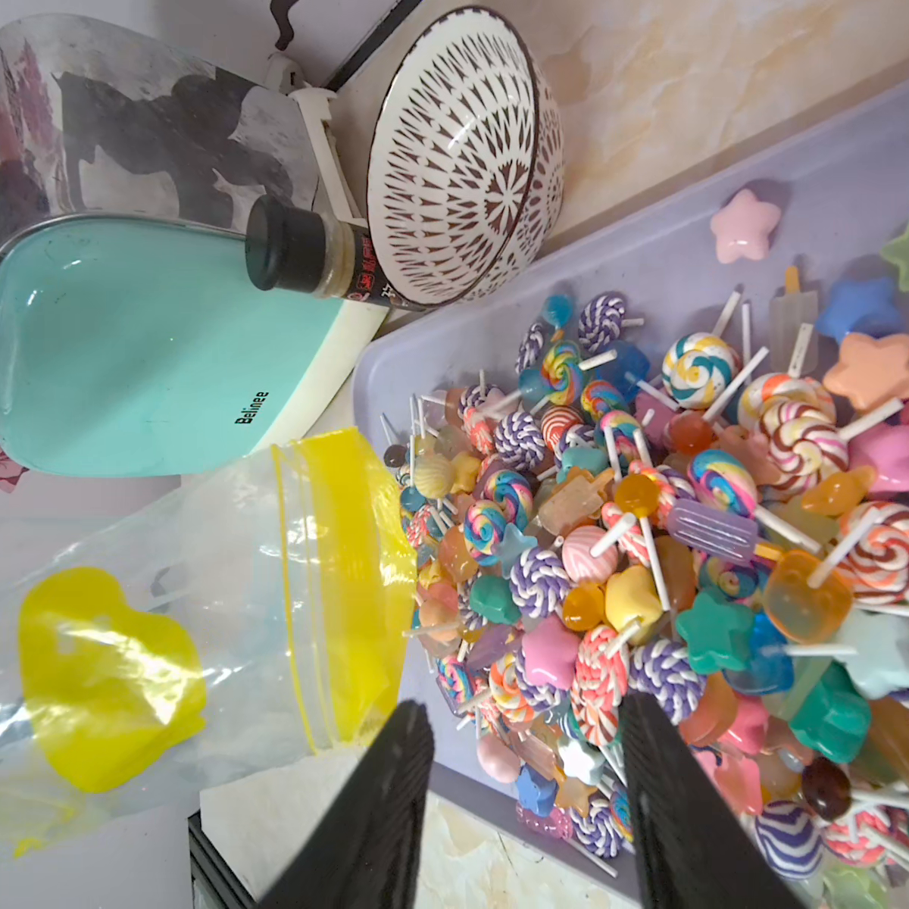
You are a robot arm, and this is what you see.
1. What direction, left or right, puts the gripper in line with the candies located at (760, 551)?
Right.
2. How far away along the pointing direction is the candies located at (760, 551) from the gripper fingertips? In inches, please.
2.7 inches.
